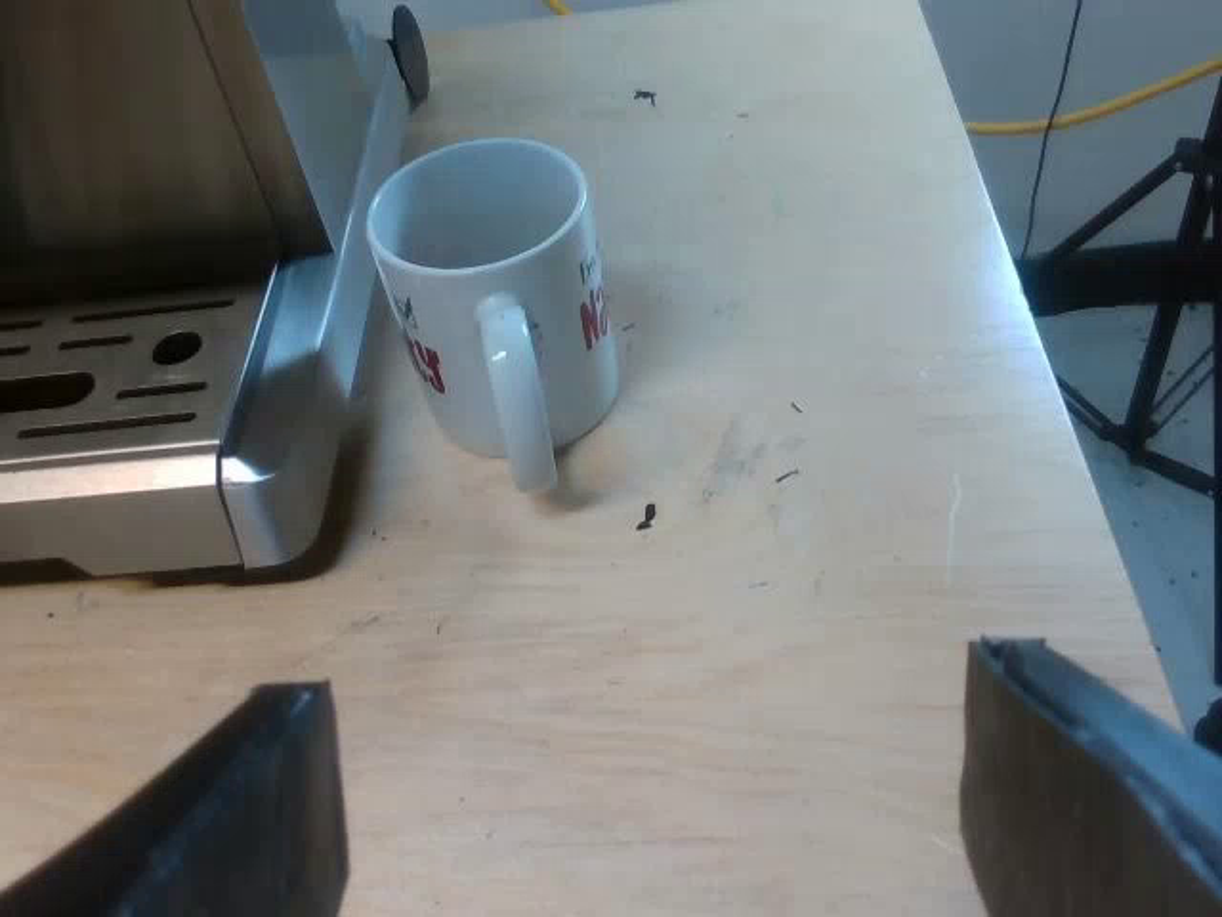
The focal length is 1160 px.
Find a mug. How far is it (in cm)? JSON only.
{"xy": [487, 285], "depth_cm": 40.0}
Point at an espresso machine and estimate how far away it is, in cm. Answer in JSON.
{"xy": [287, 442], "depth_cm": 41.4}
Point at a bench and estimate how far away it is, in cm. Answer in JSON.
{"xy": [762, 631], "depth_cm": 39.9}
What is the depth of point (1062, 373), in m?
1.425
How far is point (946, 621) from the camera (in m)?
0.394
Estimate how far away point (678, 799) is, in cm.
36.2
